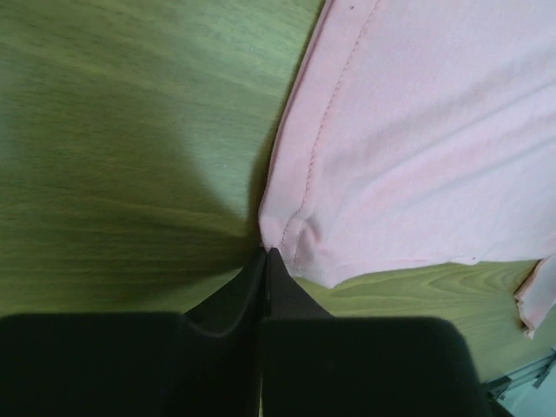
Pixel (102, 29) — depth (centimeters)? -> 8.8 centimeters
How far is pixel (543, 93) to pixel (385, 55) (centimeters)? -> 13.1 centimeters
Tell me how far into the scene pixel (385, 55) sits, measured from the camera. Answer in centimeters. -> 13.5 centimeters
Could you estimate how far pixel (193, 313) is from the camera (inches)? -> 3.1 inches
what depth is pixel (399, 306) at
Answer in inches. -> 9.7 inches
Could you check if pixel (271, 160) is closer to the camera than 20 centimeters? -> yep
